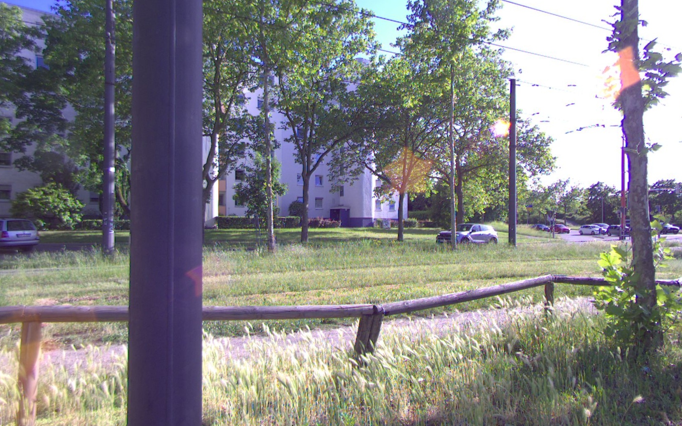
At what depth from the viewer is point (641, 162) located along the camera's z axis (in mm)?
4398

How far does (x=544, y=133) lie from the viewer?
3245 centimetres

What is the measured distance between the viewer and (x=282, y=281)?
28.1ft

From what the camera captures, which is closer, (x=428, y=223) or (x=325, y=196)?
(x=325, y=196)

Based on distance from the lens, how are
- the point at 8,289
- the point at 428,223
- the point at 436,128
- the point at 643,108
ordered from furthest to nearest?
1. the point at 428,223
2. the point at 436,128
3. the point at 8,289
4. the point at 643,108

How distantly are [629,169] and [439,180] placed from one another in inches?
1528

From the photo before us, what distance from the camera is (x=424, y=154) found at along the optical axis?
37.3 m

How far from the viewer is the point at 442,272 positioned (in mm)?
10110

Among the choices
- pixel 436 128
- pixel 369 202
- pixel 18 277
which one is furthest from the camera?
pixel 369 202

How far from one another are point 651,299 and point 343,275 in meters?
5.76

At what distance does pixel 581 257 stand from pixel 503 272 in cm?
677

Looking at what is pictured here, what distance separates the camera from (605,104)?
4.69 meters

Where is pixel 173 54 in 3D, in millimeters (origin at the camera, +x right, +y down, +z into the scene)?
(-762, -691, 1875)

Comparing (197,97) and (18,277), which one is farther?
(18,277)

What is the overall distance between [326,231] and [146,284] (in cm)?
2832

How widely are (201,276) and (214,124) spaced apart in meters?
13.3

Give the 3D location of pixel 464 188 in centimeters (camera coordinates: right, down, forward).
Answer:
(1229, -238, 4187)

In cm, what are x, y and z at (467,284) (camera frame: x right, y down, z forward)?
(256, 140, 850)

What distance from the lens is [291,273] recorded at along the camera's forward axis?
371 inches

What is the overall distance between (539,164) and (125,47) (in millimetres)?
34645

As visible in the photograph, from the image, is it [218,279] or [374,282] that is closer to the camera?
[218,279]

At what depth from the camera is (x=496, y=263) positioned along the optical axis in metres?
11.8

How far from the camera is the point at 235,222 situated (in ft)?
135
